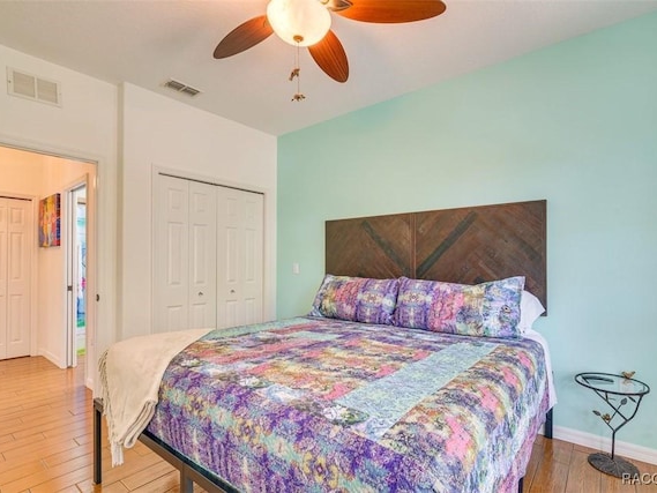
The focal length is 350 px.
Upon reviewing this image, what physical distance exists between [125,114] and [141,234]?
1.02m

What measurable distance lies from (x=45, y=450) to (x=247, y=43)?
2813 millimetres

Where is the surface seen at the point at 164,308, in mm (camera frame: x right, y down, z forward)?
(-1495, 571, 3229)

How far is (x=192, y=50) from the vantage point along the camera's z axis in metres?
2.51

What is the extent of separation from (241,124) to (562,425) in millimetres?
3900

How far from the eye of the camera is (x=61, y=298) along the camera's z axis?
406 cm

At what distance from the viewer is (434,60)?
102 inches

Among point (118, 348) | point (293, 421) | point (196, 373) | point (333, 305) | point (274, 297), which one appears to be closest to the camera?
point (293, 421)

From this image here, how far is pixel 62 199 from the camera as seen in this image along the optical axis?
4075 millimetres

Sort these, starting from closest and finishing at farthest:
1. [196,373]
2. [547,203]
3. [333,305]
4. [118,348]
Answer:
[196,373] → [118,348] → [547,203] → [333,305]

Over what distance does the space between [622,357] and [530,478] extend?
0.95m

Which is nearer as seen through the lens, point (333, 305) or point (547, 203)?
point (547, 203)

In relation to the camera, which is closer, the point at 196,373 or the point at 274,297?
the point at 196,373

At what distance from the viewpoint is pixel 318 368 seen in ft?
4.93

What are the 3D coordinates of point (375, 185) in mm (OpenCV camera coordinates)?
(457, -585, 3322)

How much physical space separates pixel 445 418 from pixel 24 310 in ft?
18.0

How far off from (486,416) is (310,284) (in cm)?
284

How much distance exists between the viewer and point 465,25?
7.20 ft

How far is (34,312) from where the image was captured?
180 inches

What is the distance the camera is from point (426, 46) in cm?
241

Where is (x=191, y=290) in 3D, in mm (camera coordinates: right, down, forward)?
(-1337, 429, 3439)

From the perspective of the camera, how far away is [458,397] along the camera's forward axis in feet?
3.78

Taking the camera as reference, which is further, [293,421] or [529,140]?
[529,140]
